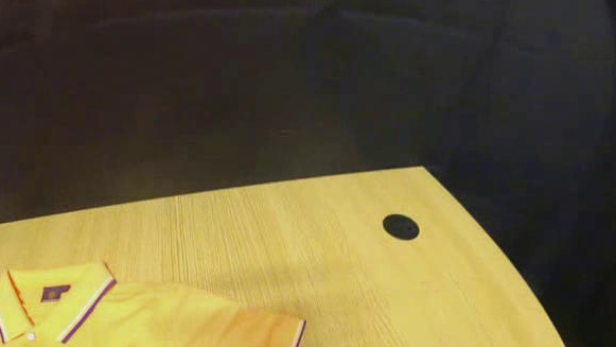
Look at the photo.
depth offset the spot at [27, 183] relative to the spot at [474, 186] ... -307 millimetres
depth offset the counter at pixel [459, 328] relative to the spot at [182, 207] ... -140 millimetres
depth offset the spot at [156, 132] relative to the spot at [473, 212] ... -311 millimetres
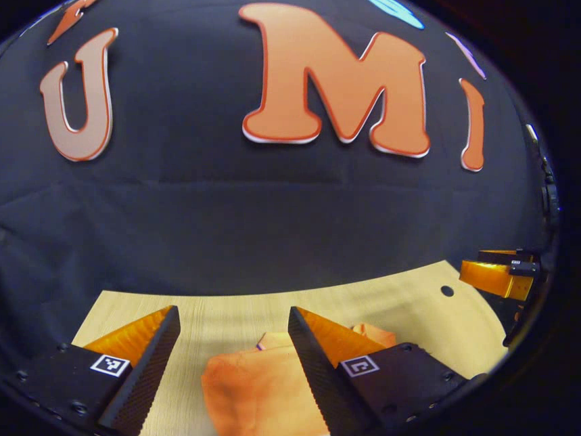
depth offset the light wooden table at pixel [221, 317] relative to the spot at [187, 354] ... 118 millimetres
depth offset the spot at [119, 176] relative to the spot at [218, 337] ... -108 millimetres
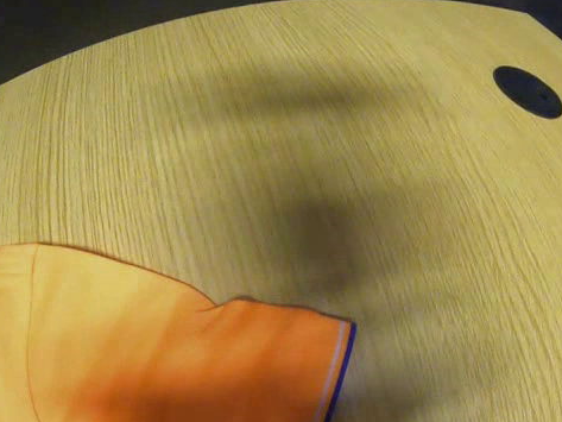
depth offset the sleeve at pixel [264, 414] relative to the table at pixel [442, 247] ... -32 millimetres
